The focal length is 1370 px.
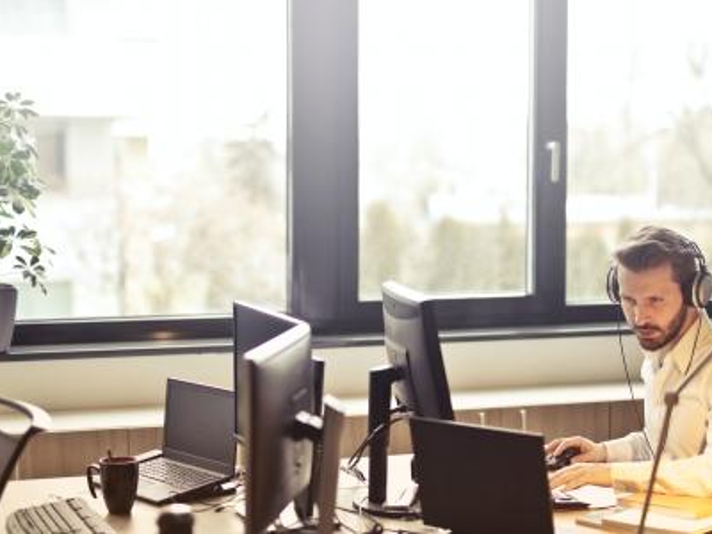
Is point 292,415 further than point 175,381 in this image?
No

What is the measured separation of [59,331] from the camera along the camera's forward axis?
3.92m

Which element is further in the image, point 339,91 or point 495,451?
point 339,91

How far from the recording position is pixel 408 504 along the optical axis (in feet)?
8.98

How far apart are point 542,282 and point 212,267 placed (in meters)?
1.07

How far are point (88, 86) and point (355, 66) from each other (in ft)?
2.61

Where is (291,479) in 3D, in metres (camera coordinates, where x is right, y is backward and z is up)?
(-0.11, -2.31, -0.36)

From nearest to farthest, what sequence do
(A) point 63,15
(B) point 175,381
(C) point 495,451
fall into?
1. (C) point 495,451
2. (B) point 175,381
3. (A) point 63,15

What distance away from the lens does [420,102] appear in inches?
166

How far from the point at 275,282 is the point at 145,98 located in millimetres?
672

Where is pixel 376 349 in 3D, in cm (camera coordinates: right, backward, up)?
(6, -403, -24)

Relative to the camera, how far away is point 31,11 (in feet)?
12.6

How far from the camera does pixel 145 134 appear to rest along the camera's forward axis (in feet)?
13.0

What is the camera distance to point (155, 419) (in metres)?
3.58

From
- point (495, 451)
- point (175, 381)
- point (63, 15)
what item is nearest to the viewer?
point (495, 451)

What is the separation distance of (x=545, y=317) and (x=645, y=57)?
90 centimetres

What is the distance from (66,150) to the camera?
12.8 feet

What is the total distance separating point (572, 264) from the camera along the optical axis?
14.5ft

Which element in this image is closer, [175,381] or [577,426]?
[175,381]

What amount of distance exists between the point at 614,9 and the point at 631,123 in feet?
1.21

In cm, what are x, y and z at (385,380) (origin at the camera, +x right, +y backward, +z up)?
(6, -272, -23)

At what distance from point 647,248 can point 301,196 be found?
1456 millimetres

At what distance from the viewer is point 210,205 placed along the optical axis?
4.03 meters
